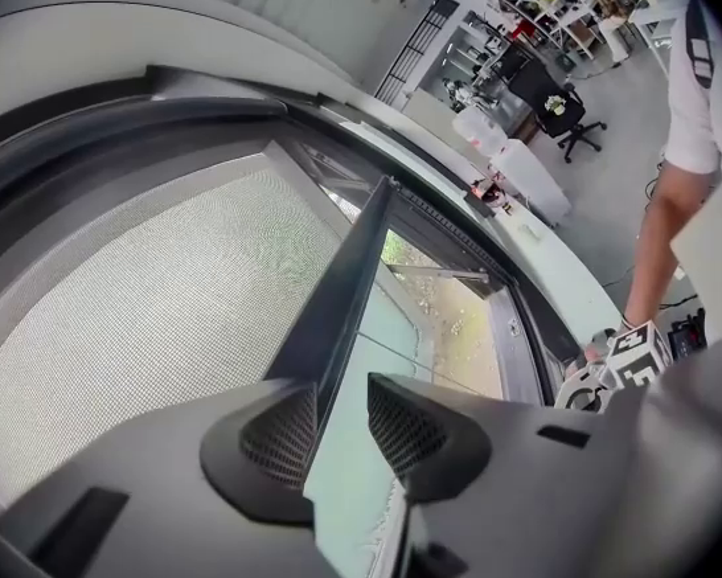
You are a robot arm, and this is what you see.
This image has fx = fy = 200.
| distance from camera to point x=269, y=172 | 0.418 m. |
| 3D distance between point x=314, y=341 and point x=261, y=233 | 0.311 m. |
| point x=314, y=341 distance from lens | 0.118 m. |
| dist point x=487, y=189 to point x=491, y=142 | 0.682 m. |
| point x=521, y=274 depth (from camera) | 0.515 m. |
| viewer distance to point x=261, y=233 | 0.345 m. |
